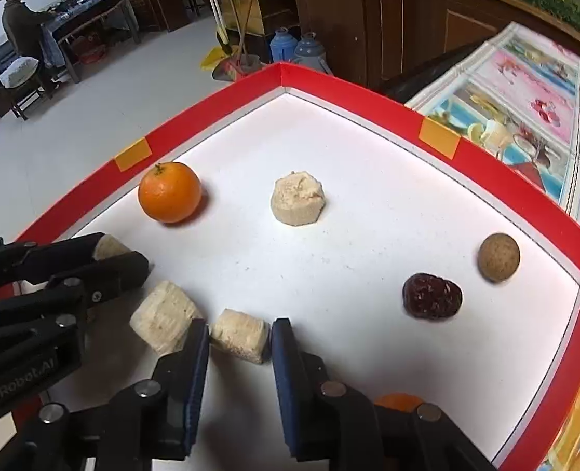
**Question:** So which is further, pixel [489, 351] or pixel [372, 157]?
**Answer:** pixel [372, 157]

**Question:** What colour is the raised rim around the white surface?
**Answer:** The rim is mostly red, with some small yellow-orange patches.

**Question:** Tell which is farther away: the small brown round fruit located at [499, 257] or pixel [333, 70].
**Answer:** pixel [333, 70]

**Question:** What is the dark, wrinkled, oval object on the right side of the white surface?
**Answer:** It looks like a dried date.

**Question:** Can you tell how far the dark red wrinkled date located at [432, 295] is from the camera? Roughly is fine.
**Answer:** 117 mm

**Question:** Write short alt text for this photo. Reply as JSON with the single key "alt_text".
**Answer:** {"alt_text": "A black gripper reaches over a shallow tray holding small fruits and pale chunky pieces."}

